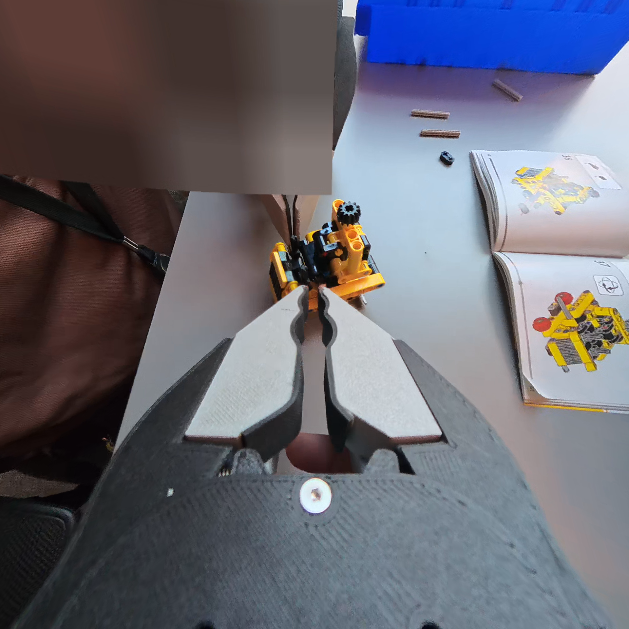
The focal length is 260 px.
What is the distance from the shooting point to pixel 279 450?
75mm

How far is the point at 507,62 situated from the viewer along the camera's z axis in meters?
0.306

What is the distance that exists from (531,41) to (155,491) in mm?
484

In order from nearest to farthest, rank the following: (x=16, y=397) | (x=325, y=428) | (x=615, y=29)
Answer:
(x=325, y=428)
(x=16, y=397)
(x=615, y=29)

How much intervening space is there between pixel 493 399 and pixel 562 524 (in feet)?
0.228

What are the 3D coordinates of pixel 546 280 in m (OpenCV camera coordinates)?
(0.167, -0.025, 0.190)

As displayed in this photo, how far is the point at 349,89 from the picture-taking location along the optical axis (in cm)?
16.2

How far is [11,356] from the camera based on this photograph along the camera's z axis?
186 mm

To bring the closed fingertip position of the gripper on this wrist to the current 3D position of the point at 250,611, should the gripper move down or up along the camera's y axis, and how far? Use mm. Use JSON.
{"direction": "down", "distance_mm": 56}

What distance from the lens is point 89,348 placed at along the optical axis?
0.773 ft

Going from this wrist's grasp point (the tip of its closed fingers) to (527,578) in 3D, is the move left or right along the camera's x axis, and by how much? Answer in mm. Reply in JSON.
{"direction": "right", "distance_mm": 33}

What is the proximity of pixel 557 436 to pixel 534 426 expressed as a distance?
0.013 m

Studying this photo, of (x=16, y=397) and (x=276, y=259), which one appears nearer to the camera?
(x=276, y=259)

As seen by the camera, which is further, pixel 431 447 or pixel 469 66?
pixel 469 66

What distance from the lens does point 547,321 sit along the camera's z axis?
18.2cm

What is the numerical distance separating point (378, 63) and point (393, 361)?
0.413 metres

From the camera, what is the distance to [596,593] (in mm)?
135

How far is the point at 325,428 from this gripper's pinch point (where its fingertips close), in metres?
0.089

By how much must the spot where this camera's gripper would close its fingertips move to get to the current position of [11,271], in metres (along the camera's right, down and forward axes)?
(-0.208, -0.016, 0.028)

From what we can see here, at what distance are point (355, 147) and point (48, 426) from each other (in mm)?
391

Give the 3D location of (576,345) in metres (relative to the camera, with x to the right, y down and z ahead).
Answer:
(0.176, 0.021, 0.177)

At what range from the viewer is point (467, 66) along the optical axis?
317 millimetres

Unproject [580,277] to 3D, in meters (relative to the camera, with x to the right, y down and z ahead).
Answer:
(0.191, -0.026, 0.190)

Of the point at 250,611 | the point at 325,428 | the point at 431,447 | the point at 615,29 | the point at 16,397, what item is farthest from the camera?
the point at 615,29

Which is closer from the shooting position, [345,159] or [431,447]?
[431,447]

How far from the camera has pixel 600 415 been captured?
16.8cm

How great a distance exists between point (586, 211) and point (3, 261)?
0.423 m
